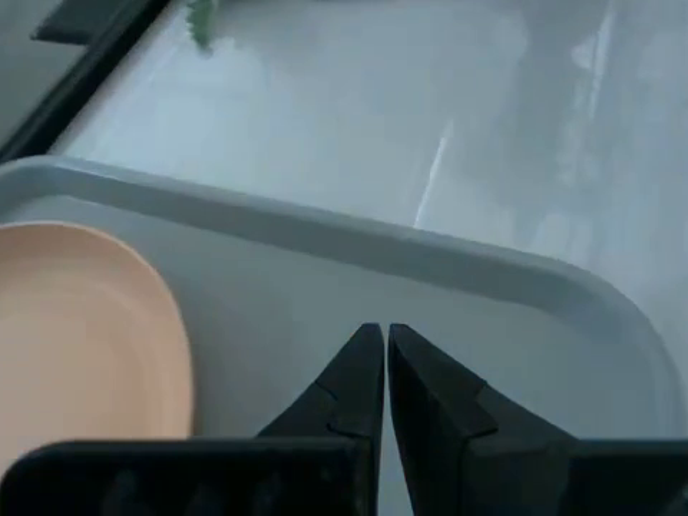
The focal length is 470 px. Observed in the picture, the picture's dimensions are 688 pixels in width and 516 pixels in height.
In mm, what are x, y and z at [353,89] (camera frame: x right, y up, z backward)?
(7, 136, -375)

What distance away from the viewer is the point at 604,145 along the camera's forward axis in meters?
0.321

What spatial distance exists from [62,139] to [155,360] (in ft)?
0.776

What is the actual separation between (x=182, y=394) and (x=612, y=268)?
254mm

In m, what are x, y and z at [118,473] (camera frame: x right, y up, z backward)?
(-0.017, -0.017, -0.035)

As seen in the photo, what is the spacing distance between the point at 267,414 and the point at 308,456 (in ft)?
0.769

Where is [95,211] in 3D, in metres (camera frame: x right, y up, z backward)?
(-0.180, 0.034, -0.333)

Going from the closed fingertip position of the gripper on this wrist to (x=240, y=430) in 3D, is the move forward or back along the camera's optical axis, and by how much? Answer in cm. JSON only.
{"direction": "forward", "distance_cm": 14.2}

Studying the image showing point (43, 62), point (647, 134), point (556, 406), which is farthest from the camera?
point (43, 62)

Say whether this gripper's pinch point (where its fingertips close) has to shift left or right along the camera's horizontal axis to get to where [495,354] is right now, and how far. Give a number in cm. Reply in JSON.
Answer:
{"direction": "right", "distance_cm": 7.4}

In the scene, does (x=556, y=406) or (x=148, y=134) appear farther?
(x=148, y=134)

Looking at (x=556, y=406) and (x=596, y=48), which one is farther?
(x=596, y=48)

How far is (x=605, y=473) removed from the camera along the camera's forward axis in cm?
3.5

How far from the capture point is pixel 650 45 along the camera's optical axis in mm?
363

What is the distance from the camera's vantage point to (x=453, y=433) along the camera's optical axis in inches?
2.37

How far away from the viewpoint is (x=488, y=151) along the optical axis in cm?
33.0

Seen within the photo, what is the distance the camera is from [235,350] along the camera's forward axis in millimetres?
276

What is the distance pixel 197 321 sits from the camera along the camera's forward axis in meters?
0.288

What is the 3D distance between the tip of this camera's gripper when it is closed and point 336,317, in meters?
0.172

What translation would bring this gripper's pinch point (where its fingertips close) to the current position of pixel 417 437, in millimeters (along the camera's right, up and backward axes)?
(3, -10, 32)

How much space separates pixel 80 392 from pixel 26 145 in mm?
210

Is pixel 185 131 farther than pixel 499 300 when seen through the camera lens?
Yes

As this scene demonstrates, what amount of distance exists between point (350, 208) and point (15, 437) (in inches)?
9.55

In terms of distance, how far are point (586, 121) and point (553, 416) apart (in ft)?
0.706

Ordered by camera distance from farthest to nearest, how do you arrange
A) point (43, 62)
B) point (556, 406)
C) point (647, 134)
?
1. point (43, 62)
2. point (647, 134)
3. point (556, 406)

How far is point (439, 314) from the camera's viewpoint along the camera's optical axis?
0.274 metres

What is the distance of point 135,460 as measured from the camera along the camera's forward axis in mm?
35
